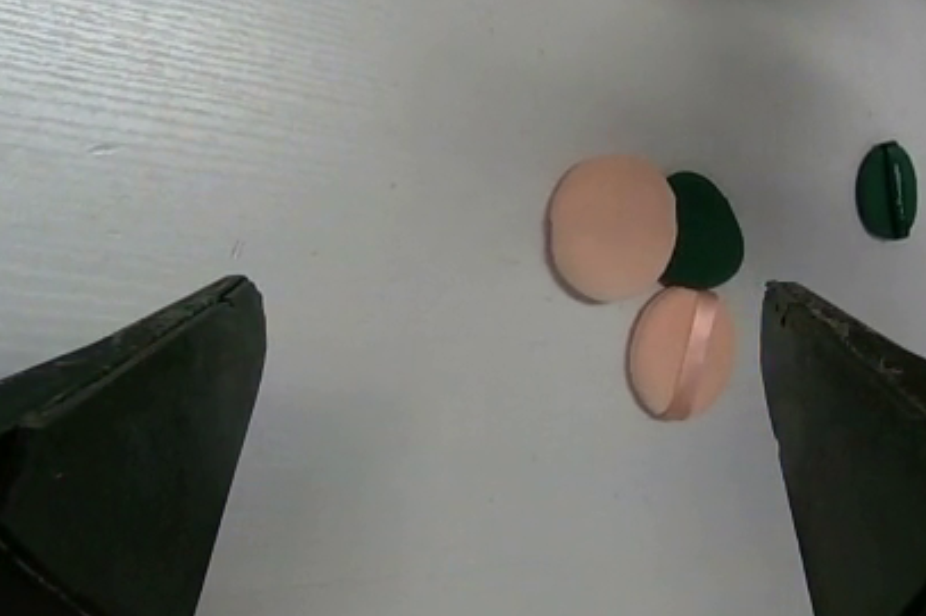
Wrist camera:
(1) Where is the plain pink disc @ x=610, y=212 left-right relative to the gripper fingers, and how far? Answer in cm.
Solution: right by 3.3
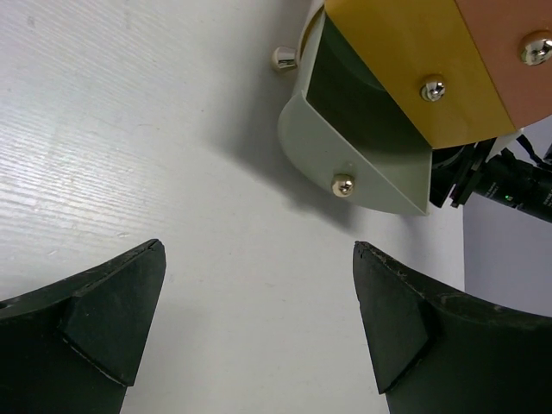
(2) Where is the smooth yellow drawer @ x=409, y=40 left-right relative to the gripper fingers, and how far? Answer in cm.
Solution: right by 11.5
